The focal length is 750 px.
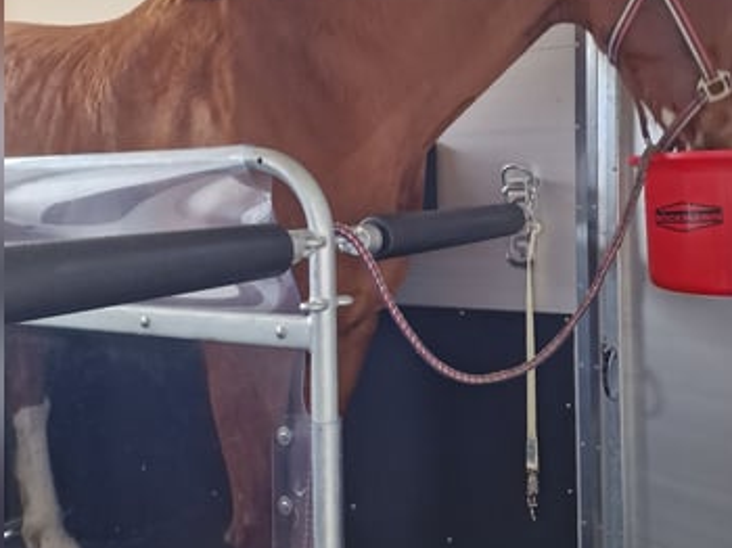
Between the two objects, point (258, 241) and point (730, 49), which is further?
point (730, 49)

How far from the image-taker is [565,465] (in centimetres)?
140

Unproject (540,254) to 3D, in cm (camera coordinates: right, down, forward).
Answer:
(34, -4, 142)

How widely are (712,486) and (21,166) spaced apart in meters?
1.14

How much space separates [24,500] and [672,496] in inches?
49.3

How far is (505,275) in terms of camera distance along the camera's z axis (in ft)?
4.84

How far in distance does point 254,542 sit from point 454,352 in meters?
0.56

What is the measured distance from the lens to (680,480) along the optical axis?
4.20 ft

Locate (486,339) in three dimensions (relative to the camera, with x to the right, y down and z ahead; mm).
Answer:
(243, 132, 1505)

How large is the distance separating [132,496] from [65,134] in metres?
0.73

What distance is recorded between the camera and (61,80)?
144 cm

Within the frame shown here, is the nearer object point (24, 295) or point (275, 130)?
point (24, 295)

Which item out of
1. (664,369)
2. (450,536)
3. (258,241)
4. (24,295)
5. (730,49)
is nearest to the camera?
(24,295)

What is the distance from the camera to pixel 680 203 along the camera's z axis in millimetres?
974

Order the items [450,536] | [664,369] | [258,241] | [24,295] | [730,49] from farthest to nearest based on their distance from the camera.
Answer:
[450,536]
[664,369]
[730,49]
[258,241]
[24,295]

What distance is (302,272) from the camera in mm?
1182

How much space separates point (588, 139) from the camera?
134cm

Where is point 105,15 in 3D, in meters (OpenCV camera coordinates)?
(-0.76, -0.76, 2.28)

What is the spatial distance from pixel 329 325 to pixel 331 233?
0.28ft

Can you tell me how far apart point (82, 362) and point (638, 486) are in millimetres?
1009

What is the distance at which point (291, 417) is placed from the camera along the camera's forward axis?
0.82 metres

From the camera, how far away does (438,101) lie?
121 cm

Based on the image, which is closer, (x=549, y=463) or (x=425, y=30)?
(x=425, y=30)
